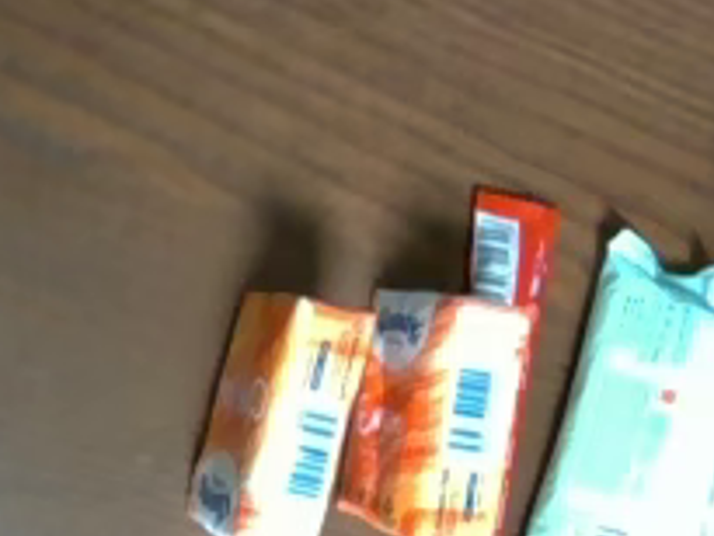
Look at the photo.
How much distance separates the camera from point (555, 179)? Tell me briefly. The range from the camera to point (555, 179) is 419 millimetres.
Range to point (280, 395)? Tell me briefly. Judging by eye, point (280, 395) is 319 millimetres from the camera.
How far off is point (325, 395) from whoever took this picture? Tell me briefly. Judging by eye, point (325, 395) is 324 millimetres from the camera.
